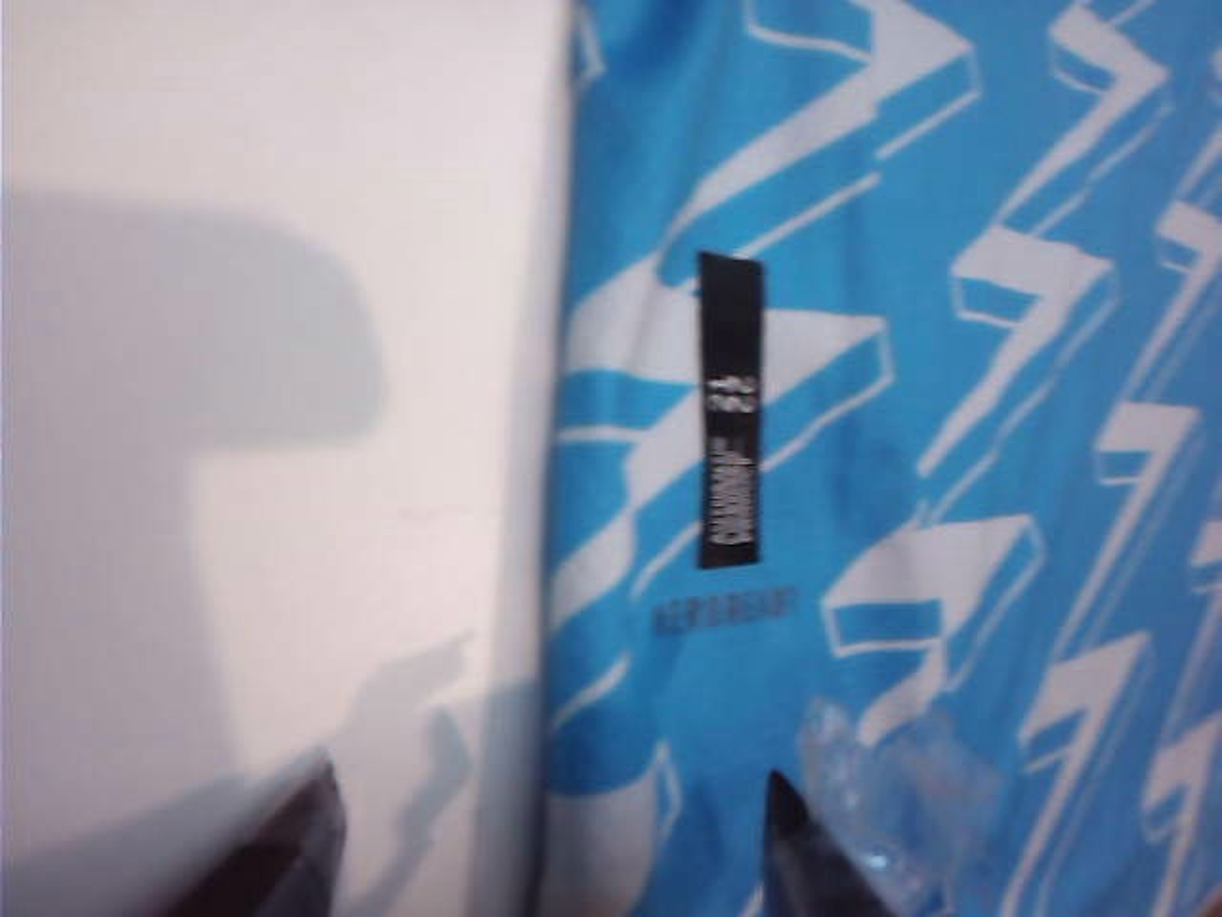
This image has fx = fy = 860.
how long is the small black label at x=732, y=281
Options: 3.8 in | 2.1 in | 1.2 in
2.1 in
how far away is the small black label at x=732, y=281 from the fabric at x=969, y=190
Options: 3.3 in | 0.6 in | 1.1 in | 1.9 in
3.3 in
